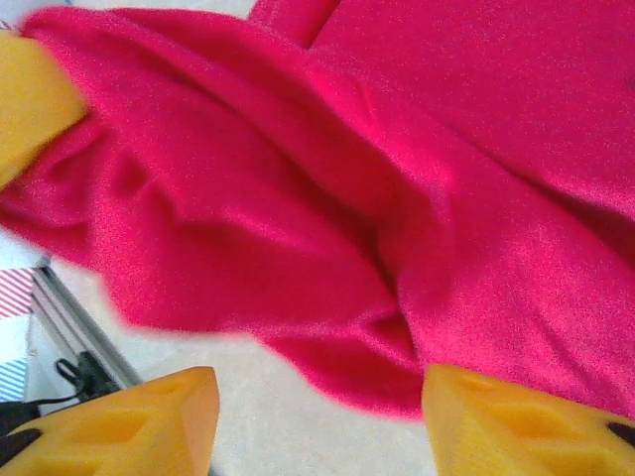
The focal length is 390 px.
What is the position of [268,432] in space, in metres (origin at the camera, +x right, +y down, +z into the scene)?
(-0.034, 0.146, 0.292)

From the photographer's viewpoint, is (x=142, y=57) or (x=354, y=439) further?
(x=354, y=439)

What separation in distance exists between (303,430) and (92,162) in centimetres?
23.6

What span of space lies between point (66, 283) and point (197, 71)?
54.8 centimetres

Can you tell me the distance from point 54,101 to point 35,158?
1.4cm

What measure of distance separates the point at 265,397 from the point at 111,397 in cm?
23.5

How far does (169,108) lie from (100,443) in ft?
0.229

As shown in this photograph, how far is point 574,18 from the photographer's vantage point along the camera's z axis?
156 millimetres

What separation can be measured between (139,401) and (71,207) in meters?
0.055

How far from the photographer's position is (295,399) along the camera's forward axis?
0.273 meters

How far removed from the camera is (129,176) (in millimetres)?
90

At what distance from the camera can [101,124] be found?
9.1cm

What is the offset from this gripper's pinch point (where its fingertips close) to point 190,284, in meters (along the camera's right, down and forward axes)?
(-0.031, -0.024, 0.000)

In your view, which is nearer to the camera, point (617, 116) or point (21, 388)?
point (617, 116)

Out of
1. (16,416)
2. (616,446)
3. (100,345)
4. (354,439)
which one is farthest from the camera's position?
(100,345)

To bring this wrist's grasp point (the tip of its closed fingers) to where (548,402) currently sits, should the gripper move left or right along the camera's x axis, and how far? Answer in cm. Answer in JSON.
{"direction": "right", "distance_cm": 4.1}

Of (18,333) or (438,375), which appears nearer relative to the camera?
(438,375)

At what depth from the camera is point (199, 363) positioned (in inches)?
13.53

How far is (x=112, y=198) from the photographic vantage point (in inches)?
3.48

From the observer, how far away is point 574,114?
152 millimetres

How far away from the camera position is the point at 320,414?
0.851 feet

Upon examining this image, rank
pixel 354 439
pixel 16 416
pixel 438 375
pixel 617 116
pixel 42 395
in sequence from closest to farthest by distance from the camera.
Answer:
pixel 438 375 → pixel 617 116 → pixel 354 439 → pixel 16 416 → pixel 42 395

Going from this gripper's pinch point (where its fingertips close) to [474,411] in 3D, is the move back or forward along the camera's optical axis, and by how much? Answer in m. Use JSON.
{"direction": "back", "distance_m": 0.026}

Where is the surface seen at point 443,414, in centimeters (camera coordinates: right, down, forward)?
(2.7, 3.6, 8.0)

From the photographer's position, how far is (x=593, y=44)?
0.153 metres

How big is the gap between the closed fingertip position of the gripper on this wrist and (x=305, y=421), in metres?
0.198

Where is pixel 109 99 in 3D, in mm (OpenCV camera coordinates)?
(-45, -31, 85)
